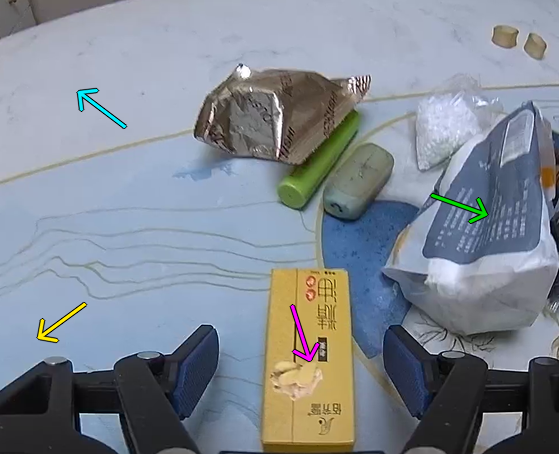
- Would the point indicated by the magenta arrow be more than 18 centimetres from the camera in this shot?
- nope
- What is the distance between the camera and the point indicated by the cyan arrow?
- 32.4 centimetres
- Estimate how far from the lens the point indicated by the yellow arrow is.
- 18.5 centimetres
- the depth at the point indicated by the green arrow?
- 17.3 centimetres
